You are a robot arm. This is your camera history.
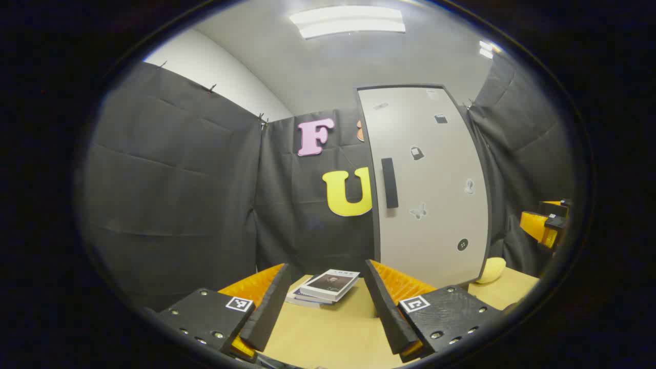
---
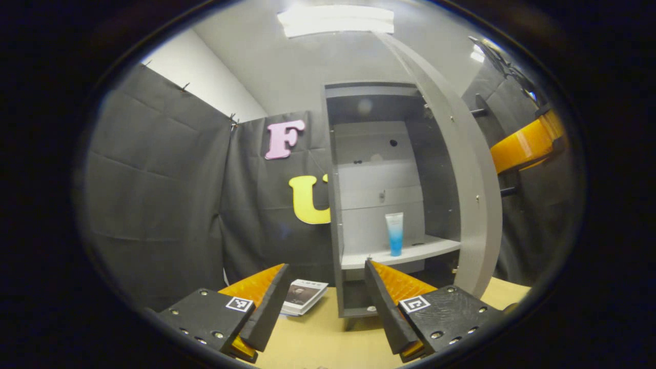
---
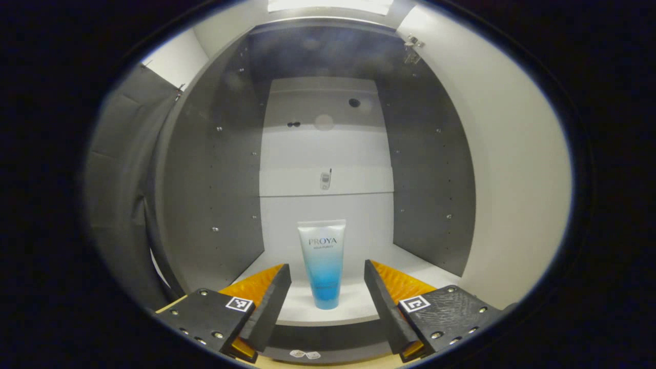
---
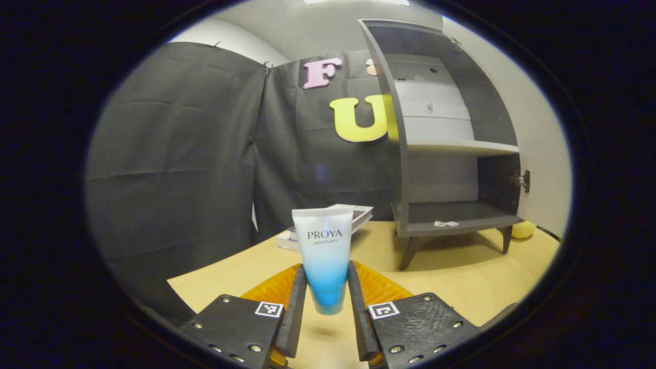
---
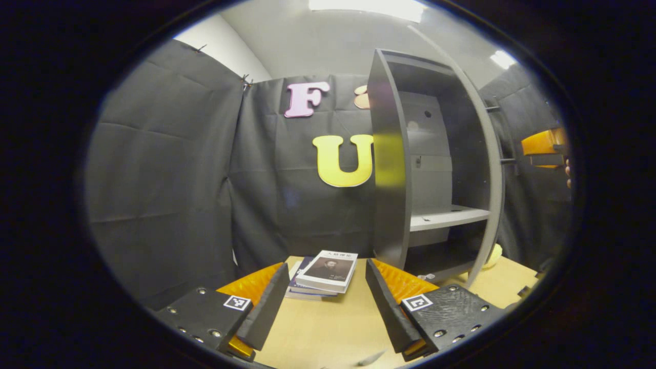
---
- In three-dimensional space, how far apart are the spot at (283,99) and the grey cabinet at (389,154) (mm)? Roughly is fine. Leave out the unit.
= 850
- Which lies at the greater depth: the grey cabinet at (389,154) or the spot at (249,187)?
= spot at (249,187)
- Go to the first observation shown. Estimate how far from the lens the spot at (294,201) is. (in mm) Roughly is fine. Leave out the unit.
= 1034
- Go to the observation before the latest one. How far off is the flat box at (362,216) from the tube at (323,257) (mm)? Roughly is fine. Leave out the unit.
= 433
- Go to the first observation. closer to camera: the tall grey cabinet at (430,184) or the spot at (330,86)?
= tall grey cabinet at (430,184)
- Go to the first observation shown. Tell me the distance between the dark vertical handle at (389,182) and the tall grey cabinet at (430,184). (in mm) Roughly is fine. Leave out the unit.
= 127
